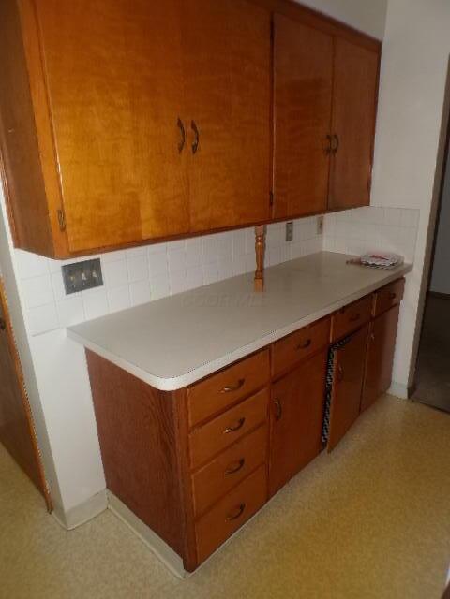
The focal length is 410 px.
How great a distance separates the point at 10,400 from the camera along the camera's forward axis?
1.94 m

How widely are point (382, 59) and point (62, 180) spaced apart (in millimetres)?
1987

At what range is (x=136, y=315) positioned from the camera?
1.71m

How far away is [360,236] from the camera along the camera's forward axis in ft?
8.64

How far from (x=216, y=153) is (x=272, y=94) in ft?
1.31

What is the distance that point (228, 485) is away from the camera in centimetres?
155

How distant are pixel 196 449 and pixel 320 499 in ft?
2.88

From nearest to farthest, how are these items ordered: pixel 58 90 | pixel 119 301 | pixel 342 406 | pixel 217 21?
pixel 58 90 < pixel 217 21 < pixel 119 301 < pixel 342 406

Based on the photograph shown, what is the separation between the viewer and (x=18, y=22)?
1027mm

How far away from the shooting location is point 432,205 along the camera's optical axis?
2312 millimetres

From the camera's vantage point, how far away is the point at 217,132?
150 centimetres

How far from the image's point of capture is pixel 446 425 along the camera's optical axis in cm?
242

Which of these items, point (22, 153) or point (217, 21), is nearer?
point (22, 153)

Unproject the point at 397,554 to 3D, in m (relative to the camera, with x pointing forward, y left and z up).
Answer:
(1.66, -0.69, -1.03)

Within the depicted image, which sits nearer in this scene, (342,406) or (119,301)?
(119,301)

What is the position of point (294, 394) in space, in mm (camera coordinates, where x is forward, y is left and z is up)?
(1766, -299, -407)

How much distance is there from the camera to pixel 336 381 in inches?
76.1

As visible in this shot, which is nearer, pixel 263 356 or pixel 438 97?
pixel 263 356

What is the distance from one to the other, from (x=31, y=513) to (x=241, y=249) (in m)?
1.62

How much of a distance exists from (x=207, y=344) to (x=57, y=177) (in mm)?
710

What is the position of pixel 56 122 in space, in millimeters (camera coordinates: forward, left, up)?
(1111, 453, 479)

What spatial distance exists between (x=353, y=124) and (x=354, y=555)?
205 centimetres

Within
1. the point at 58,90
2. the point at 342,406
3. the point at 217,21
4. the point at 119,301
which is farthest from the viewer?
the point at 342,406
